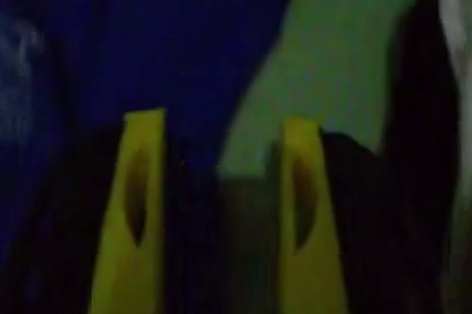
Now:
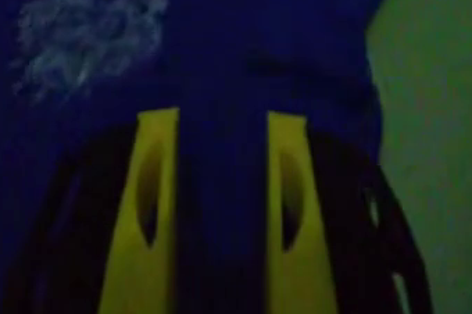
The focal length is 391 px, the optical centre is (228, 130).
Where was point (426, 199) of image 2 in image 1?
[323, 55]
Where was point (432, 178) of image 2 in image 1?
[329, 38]
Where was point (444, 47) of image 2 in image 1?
out of view
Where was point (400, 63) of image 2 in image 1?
out of view
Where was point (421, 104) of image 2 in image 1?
out of view
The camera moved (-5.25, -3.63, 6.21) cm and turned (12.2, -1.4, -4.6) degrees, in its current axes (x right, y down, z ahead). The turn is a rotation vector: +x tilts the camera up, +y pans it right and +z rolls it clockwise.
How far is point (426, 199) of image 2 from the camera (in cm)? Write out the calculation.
Same point in image 1: (323, 55)
Lens distortion: too large to triangulate
Depth ≈ 25.3 cm
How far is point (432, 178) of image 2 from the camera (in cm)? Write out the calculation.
Same point in image 1: (329, 38)
Lens distortion: too large to triangulate
Depth ≈ 26.1 cm
